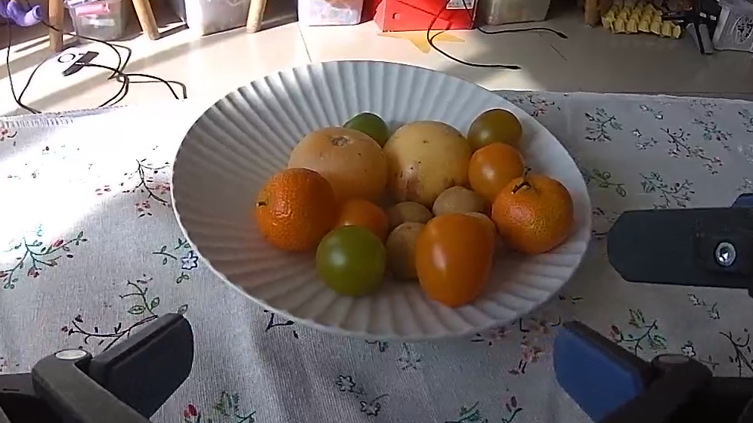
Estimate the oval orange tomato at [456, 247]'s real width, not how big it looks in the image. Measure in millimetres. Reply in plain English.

To grasp the oval orange tomato at [456, 247], the gripper must open about 31 millimeters.

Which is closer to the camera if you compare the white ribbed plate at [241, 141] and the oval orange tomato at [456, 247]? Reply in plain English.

Between the white ribbed plate at [241, 141] and the oval orange tomato at [456, 247], the one closer to the camera is the oval orange tomato.

